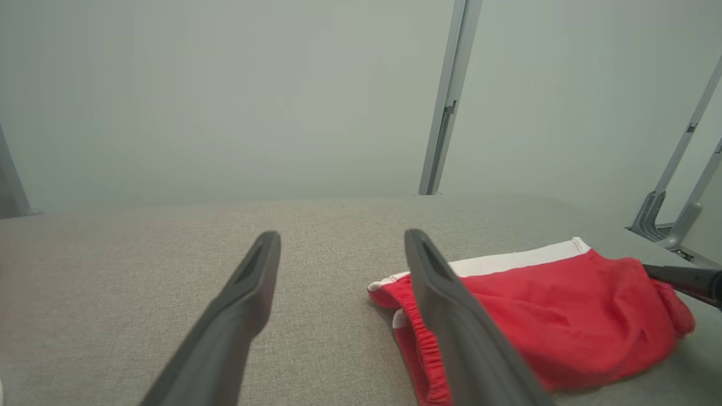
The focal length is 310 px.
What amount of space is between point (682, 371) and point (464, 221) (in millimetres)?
271

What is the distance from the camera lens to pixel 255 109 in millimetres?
667

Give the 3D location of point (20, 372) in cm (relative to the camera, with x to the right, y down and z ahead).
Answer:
(-22.8, 11.3, 18.1)

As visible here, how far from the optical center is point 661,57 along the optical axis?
917mm

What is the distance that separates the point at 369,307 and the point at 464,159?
0.71 meters

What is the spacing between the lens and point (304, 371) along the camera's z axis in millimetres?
215

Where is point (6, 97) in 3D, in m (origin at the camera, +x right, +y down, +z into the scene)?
(-0.653, -0.198, 0.521)

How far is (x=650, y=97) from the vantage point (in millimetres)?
970

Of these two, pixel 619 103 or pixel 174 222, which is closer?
pixel 174 222

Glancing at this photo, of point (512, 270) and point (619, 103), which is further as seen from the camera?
point (619, 103)

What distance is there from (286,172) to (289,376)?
58.1 cm

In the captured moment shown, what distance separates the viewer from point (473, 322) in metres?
0.07

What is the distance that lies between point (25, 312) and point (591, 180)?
1334mm

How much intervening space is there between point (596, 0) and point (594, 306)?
0.87m

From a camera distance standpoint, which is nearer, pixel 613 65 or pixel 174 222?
pixel 174 222

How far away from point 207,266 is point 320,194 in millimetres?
499

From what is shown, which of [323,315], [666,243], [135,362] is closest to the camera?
[135,362]

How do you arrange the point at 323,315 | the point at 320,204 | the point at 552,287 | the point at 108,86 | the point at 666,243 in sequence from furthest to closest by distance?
1. the point at 666,243
2. the point at 108,86
3. the point at 320,204
4. the point at 552,287
5. the point at 323,315

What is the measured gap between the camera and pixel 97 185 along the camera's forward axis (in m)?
0.63

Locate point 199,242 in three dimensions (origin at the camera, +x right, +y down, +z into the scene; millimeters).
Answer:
(-182, 45, 342)

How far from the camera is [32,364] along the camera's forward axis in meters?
0.19

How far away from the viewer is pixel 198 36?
584mm

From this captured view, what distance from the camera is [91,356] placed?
0.20 meters
